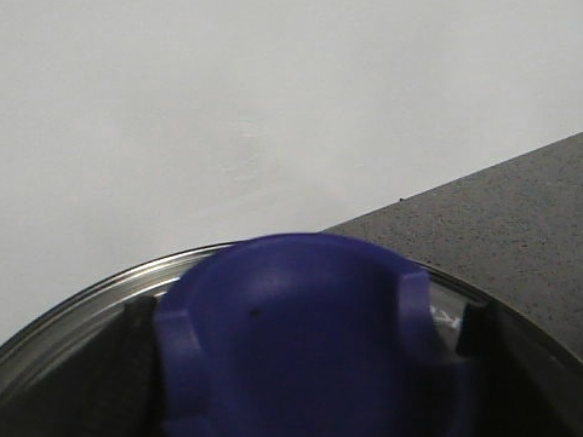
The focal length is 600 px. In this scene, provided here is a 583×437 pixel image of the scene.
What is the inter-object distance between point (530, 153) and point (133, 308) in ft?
1.737

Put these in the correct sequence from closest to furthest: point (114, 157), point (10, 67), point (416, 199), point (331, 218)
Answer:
point (10, 67)
point (114, 157)
point (331, 218)
point (416, 199)

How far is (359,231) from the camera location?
0.473 m

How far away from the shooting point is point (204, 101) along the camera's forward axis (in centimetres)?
36.9

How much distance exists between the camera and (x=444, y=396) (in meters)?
0.100

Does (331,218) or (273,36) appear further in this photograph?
(331,218)

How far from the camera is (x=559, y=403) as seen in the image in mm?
76

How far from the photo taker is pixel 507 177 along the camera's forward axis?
53.0 cm

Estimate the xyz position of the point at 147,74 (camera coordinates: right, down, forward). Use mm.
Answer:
(-83, -83, 343)

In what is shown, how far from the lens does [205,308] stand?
110mm

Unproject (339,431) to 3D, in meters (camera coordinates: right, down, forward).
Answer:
(0.008, 0.035, 0.103)

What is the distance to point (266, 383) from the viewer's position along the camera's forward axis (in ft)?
0.357

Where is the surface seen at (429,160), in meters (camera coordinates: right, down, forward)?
(0.117, -0.049, 0.500)

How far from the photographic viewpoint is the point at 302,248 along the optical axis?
0.404 feet

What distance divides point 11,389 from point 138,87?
0.658 ft

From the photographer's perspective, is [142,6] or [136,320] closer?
[136,320]

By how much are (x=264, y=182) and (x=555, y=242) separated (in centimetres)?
22.8

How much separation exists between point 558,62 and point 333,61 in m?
0.242

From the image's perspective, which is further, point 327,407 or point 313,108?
point 313,108

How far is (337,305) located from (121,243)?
0.298 m

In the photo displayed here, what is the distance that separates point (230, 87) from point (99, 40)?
84 millimetres

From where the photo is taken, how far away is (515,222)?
0.476 meters

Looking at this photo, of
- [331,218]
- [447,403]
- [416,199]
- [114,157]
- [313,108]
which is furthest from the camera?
[416,199]
